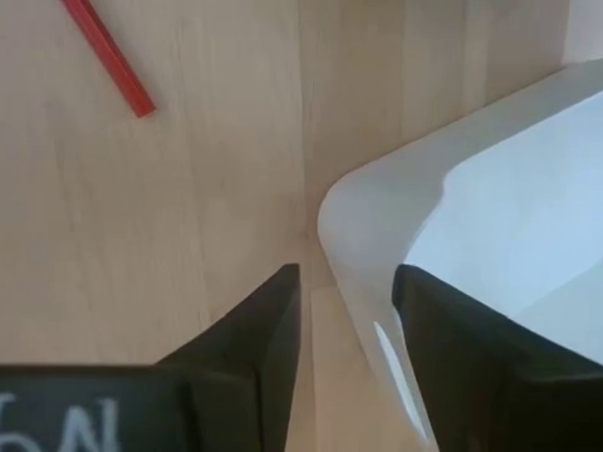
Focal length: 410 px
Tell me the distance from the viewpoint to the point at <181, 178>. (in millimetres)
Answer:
Roughly 155 millimeters.
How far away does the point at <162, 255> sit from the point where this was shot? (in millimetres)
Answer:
Roughly 161 millimeters.
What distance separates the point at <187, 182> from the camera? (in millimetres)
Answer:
Roughly 156 millimeters.
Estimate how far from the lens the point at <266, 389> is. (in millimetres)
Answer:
Roughly 69 millimeters.
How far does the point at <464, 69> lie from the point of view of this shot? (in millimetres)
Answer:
Roughly 179 millimeters.
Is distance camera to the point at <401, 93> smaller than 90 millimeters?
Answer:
No.
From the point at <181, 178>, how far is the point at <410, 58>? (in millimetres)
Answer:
Roughly 106 millimeters.
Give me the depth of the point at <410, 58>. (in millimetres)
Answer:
Roughly 170 millimeters.
